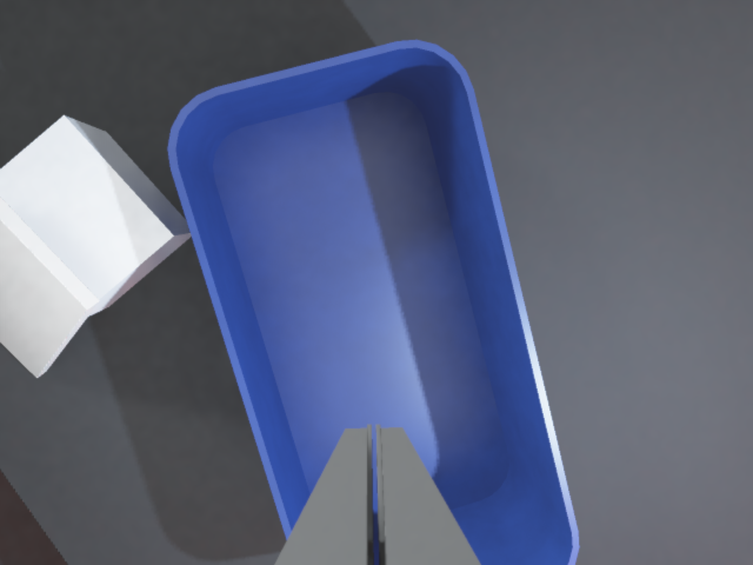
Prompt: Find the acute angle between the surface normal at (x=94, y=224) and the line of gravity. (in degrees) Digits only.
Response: 0

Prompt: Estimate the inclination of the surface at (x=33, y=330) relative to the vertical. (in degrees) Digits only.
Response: 42

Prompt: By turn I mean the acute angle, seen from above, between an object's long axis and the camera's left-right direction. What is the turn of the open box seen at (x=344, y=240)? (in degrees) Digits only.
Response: 75

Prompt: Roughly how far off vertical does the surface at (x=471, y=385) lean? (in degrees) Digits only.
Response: 90

